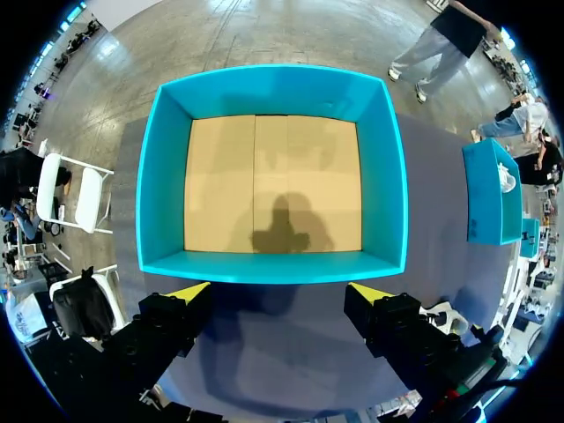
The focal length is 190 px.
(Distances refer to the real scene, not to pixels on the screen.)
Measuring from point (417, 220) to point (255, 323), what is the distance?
0.43 meters

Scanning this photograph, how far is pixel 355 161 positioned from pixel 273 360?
18.99 inches

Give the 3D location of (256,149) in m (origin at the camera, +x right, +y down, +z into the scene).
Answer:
(-0.047, -0.128, 0.341)

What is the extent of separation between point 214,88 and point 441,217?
57.7cm

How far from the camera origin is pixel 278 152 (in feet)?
1.12

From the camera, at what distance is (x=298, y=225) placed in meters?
0.34

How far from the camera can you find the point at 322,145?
0.34 meters

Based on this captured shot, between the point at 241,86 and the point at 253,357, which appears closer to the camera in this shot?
the point at 241,86

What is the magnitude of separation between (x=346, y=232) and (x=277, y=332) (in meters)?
0.26

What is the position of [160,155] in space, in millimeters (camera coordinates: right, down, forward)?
(-195, -98, 248)

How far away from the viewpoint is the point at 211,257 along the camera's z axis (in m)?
0.29

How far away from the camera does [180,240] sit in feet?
1.06

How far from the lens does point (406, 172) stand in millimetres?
348

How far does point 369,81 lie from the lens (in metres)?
0.21

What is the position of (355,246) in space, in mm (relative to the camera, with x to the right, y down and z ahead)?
(147, 60, 342)

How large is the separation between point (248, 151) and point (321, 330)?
40.2cm

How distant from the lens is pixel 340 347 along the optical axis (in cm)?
34.5

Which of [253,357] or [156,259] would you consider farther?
[253,357]

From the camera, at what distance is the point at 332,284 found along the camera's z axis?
1.133 ft

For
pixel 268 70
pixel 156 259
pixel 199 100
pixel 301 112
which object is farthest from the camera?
pixel 301 112

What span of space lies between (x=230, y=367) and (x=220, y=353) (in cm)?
5.1

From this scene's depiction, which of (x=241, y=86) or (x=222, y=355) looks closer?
(x=241, y=86)

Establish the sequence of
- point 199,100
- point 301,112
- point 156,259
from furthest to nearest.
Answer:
point 301,112, point 199,100, point 156,259
